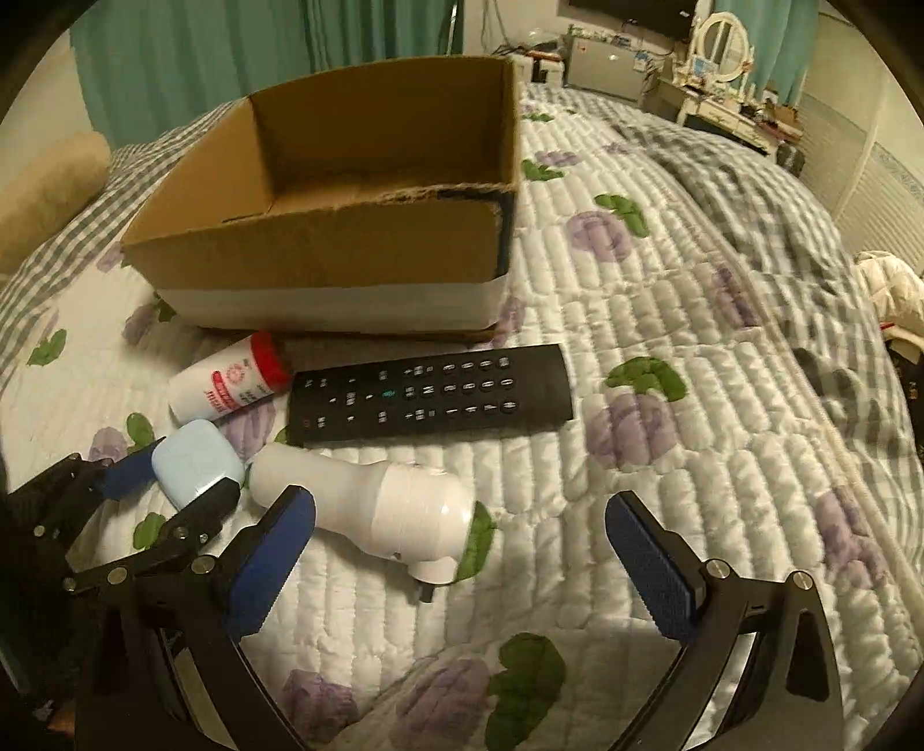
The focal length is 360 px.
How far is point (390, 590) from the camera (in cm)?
14.3
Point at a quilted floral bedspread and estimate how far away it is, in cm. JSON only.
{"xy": [693, 359], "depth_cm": 15.0}
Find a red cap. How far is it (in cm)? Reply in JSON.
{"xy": [271, 359], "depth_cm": 16.8}
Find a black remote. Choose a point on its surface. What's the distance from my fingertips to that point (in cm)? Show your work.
Where the fingertips would meet: pixel (464, 486), depth ≈ 12.9 cm
Black remote: pixel (431, 393), depth ≈ 17.4 cm
Ahead = object depth - fingertip depth = 17.4 - 12.9 = 4.5 cm
Right of the fingertips ≈ -1.6 cm
Down from the fingertips ≈ -3.4 cm
Distance = sqrt(ahead^2 + right^2 + down^2) = sqrt(4.5^2 + (-1.6)^2 + (-3.4)^2) = 5.9 cm
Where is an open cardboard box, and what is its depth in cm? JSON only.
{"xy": [323, 242], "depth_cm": 12.8}
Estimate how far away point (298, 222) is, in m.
0.118
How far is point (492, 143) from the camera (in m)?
0.245
